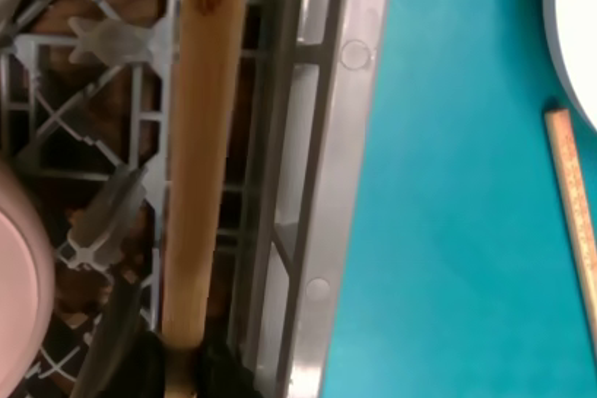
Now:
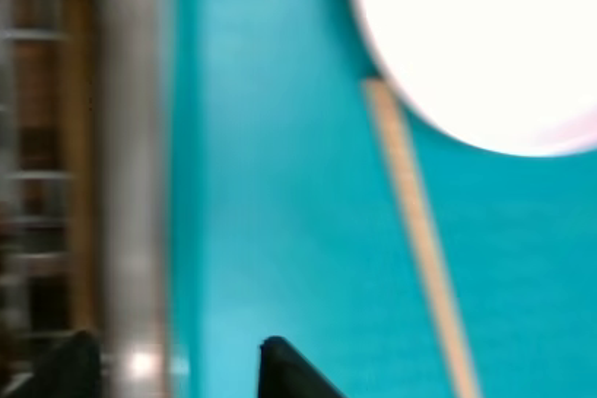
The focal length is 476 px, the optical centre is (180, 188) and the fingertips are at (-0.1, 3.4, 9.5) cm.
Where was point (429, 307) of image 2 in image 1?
[594, 368]
